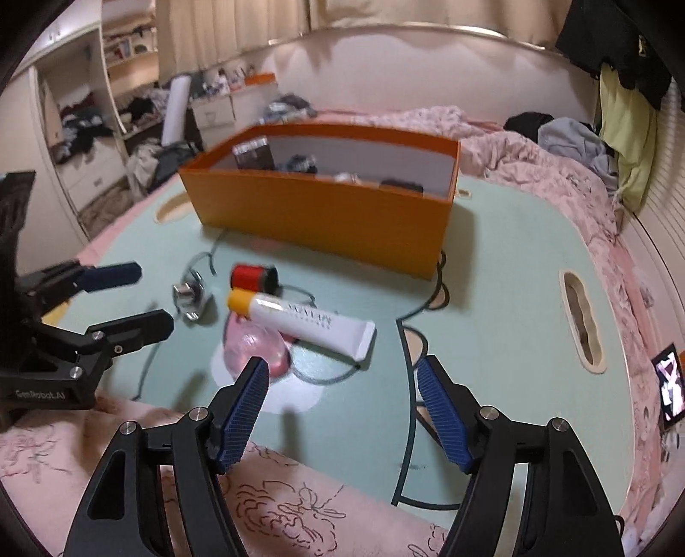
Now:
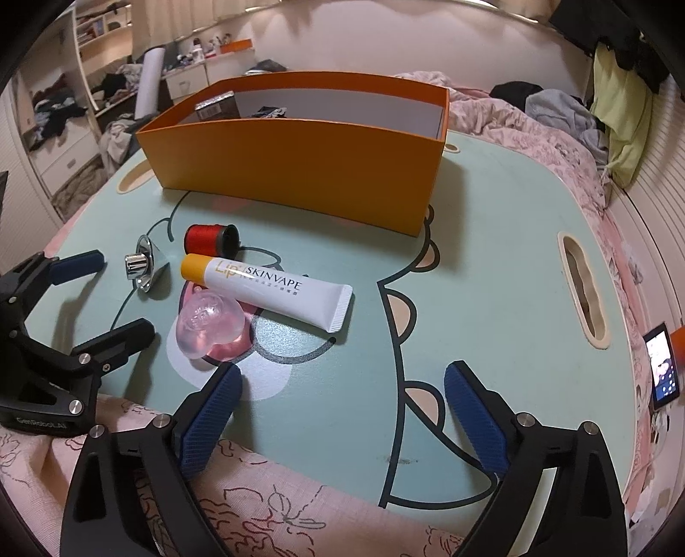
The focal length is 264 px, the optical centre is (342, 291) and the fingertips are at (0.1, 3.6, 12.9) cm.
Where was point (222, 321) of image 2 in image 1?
[265, 347]
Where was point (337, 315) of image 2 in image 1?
[362, 346]
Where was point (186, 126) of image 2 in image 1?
[227, 174]
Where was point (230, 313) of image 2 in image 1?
[272, 341]
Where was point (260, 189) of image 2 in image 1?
[295, 234]
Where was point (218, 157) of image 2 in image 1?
[258, 205]
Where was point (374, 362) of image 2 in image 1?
[392, 386]
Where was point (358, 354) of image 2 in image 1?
[379, 378]
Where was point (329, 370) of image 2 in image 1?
[353, 391]
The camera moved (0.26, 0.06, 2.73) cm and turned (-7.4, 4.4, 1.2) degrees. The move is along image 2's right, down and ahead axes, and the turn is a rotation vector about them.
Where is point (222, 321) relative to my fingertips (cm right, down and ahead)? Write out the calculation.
In image 1: (265, 347)
Lens distortion: too large to triangulate
Depth by eye ≈ 11.4 cm
Right of the camera ≈ -5.6 cm
Down from the camera ≈ 1.4 cm
Offset = (right, down, depth) - fingertips = (-5.6, 1.4, 11.4) - (0.1, 3.6, 12.9) = (-5.7, -2.2, -1.5) cm
Between the fingers? no
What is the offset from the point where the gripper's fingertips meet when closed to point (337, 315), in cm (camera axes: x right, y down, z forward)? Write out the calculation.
In image 1: (362, 346)
Lens distortion: small
With the camera's turn undone = (362, 346) rotated by (7.4, -4.4, -1.2) degrees = (342, 311)
Disparity in x = 342 - 337 = 5 px, too small to triangulate
Depth by eye ≈ 12.1 cm
Right of the camera = (x - centre x) × depth / focal length = (337 - 342) × 12.1 / 264 = -0.2 cm
Down from the camera = (y - centre y) × depth / focal length = (315 - 291) × 12.1 / 264 = 1.1 cm
Offset = (right, down, depth) - fingertips = (-0.2, 1.1, 12.1) - (0.1, 3.6, 12.9) = (-0.3, -2.5, -0.8) cm
Between the fingers? no
